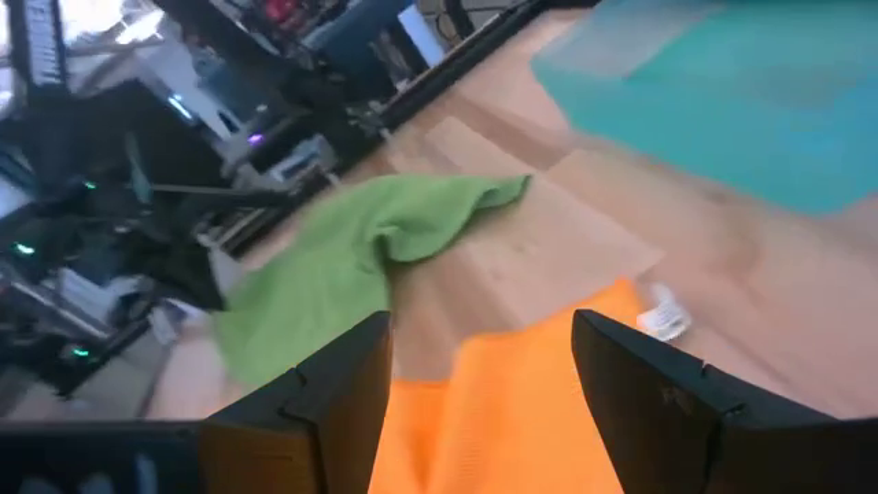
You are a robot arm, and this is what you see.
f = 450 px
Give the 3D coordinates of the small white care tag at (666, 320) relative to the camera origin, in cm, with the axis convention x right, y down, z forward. 11.0, 3.5, 21.8
